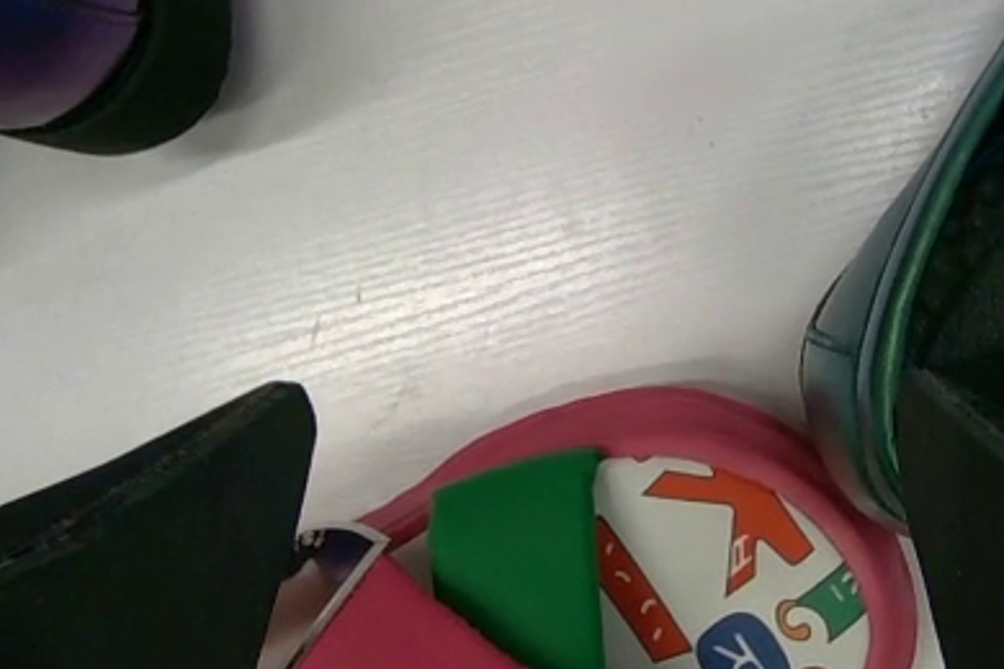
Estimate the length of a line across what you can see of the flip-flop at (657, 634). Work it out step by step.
Real size: about 14.7 cm
Endpoints: (310, 634), (915, 634)
Size in pixels = 915 - 310 = 605 px
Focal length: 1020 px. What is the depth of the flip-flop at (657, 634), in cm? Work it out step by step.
Distance from the camera = focal length * real size / size in pixels = 1020 * 14.7 / 605 = 24.8 cm
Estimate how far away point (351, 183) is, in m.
0.308
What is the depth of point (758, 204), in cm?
28.3
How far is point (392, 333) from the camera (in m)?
0.305
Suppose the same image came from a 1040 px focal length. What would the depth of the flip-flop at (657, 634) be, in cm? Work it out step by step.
Distance from the camera = focal length * real size / size in pixels = 1040 * 14.7 / 605 = 25.3 cm
